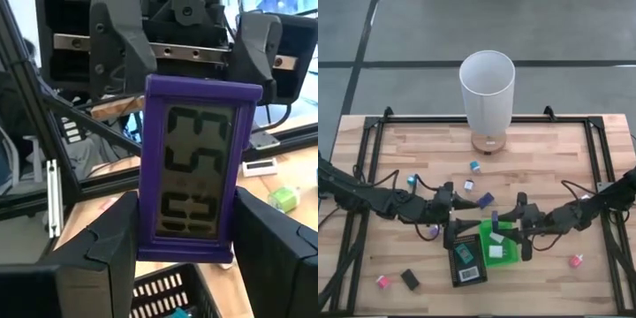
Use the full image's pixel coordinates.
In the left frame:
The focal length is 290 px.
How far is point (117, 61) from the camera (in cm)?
17.6
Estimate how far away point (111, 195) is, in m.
0.607
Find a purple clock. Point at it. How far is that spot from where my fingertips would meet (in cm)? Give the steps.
Where the fingertips would meet: at (189, 206), depth ≈ 10.9 cm
Purple clock: at (196, 168), depth ≈ 9.2 cm
Forward = object depth − fingertip depth = 9.2 − 10.9 = -1.7 cm
Right of the fingertips ≈ 0.1 cm
Down from the fingertips ≈ -1.5 cm
Distance = √(forward² + right² + down²) = √((-1.7)² + 0.1² + (-1.5)²) = 2.3 cm
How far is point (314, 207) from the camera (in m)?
0.413
